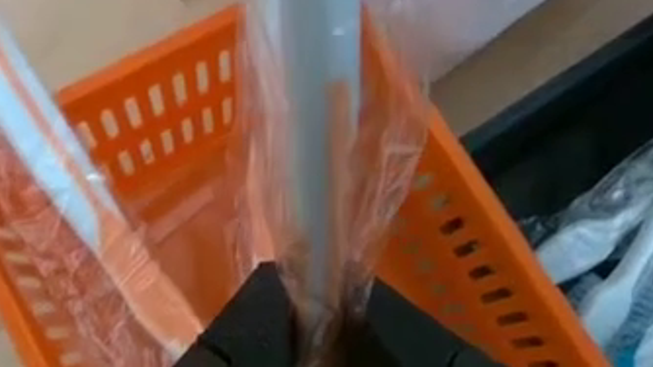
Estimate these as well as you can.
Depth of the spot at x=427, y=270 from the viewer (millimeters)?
186 mm
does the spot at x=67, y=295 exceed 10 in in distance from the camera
nope
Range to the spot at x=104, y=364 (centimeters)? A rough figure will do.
14 cm
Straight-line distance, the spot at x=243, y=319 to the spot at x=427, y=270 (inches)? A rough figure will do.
4 in
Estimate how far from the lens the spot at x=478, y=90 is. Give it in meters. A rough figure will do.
0.23 m
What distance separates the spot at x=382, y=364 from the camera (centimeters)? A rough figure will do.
8 cm
